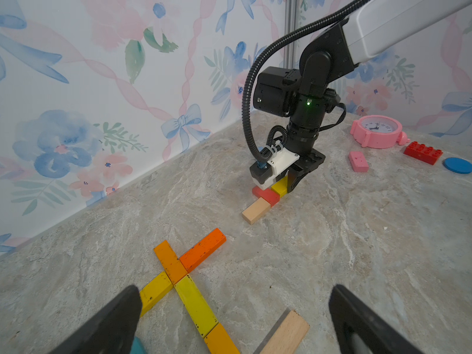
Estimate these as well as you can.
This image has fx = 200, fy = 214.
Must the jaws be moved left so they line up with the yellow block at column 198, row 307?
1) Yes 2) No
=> 1
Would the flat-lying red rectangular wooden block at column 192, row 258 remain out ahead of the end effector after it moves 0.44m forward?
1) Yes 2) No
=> 2
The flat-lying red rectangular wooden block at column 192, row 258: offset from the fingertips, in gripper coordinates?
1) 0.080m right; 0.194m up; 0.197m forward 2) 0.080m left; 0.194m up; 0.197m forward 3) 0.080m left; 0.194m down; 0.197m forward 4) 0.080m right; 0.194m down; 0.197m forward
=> 3
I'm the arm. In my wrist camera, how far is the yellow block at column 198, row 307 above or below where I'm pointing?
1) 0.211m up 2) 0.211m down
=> 2
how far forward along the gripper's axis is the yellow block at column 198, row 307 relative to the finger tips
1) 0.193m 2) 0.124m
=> 2
